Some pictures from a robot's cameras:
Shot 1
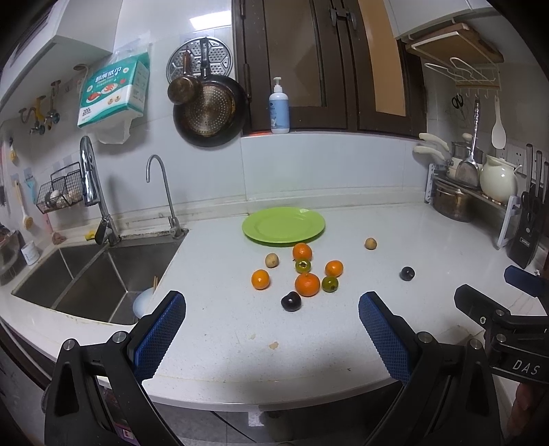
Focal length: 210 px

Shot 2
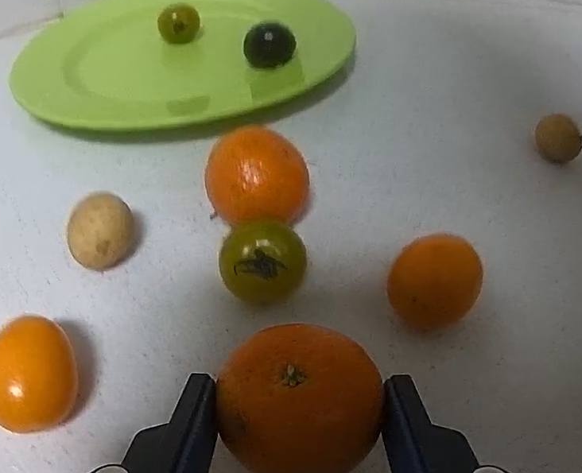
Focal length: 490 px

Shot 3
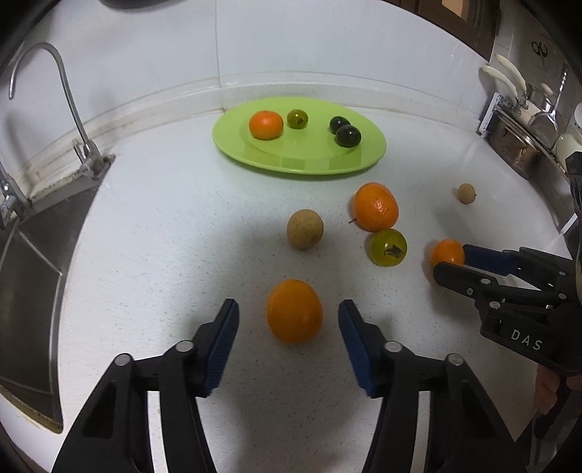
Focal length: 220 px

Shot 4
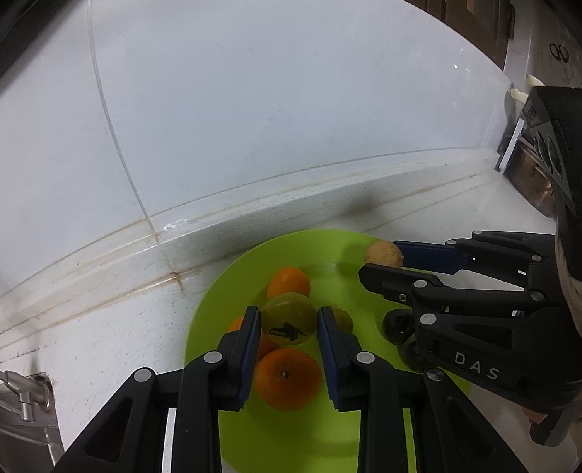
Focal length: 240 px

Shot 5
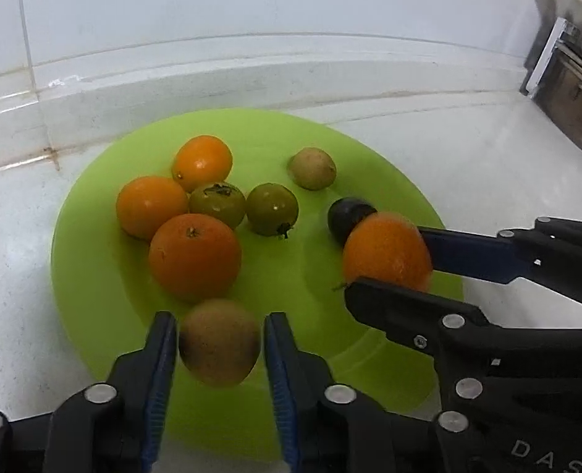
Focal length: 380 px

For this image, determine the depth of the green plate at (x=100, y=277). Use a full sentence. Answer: The distance from the camera to the green plate at (x=100, y=277) comes out to 15.3 centimetres.
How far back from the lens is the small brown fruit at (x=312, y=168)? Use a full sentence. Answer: The distance between the lens and the small brown fruit at (x=312, y=168) is 22.3 centimetres.
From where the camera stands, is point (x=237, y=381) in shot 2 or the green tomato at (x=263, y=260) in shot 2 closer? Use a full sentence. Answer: Depth-wise, of point (x=237, y=381) in shot 2 and the green tomato at (x=263, y=260) in shot 2, the nearer is point (x=237, y=381) in shot 2.
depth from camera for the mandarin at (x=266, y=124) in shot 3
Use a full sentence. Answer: The camera is separated from the mandarin at (x=266, y=124) in shot 3 by 22.9 centimetres.
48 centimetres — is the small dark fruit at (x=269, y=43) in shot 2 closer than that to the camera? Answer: yes
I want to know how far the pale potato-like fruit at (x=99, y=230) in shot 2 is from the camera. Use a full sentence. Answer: The z-distance from the camera to the pale potato-like fruit at (x=99, y=230) in shot 2 is 16.5 centimetres.
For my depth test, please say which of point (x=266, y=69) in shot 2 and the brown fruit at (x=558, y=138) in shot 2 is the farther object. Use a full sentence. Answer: In terms of distance to the camera, between point (x=266, y=69) in shot 2 and the brown fruit at (x=558, y=138) in shot 2 the larger belongs to point (x=266, y=69) in shot 2.
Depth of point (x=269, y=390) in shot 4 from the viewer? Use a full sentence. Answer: The camera sees point (x=269, y=390) in shot 4 at a depth of 11.3 centimetres.
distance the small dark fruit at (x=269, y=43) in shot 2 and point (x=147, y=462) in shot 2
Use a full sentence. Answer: The small dark fruit at (x=269, y=43) in shot 2 and point (x=147, y=462) in shot 2 sit about 23.4 centimetres from each other.
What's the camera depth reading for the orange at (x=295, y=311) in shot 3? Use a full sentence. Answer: The camera is separated from the orange at (x=295, y=311) in shot 3 by 11.2 centimetres.
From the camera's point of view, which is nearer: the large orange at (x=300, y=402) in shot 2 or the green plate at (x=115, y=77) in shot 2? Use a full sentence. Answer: Between the large orange at (x=300, y=402) in shot 2 and the green plate at (x=115, y=77) in shot 2, the one that comes first in depth is the large orange.
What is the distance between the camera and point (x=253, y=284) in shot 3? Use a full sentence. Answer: In camera coordinates, point (x=253, y=284) in shot 3 has a depth of 15.0 centimetres.
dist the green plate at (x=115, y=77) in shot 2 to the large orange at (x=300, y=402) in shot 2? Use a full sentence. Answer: The large orange at (x=300, y=402) in shot 2 lies at a distance from the green plate at (x=115, y=77) in shot 2 of about 24.6 centimetres.
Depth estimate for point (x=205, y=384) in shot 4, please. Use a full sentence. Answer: The camera is separated from point (x=205, y=384) in shot 4 by 6.0 centimetres.
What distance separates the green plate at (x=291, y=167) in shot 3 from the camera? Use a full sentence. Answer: The scene depth at the green plate at (x=291, y=167) in shot 3 is 19.5 centimetres.
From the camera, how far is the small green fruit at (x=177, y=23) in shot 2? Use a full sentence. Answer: The z-distance from the camera to the small green fruit at (x=177, y=23) in shot 2 is 28.9 centimetres.
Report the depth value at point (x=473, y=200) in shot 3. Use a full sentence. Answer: Relative to the camera, point (x=473, y=200) in shot 3 sits at a depth of 20.6 centimetres.
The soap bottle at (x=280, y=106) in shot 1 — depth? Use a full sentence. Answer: Looking through the camera, the soap bottle at (x=280, y=106) in shot 1 is about 54.6 centimetres away.
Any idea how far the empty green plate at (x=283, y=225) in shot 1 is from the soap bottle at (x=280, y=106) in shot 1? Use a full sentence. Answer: The straight-line distance between the empty green plate at (x=283, y=225) in shot 1 and the soap bottle at (x=280, y=106) in shot 1 is 35.6 centimetres.
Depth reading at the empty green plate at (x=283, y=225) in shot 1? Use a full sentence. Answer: The depth of the empty green plate at (x=283, y=225) in shot 1 is 57.2 centimetres.
